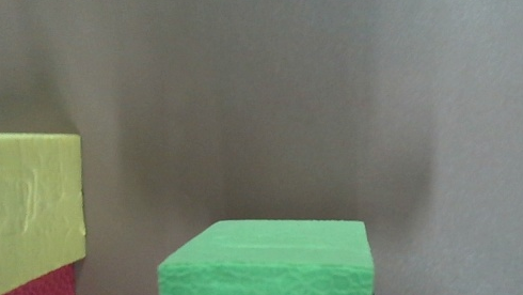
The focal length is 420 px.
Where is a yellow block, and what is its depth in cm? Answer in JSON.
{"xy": [24, 220], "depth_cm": 17.4}
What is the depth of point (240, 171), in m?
0.196
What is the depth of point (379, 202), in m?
0.187
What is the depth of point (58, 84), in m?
0.206
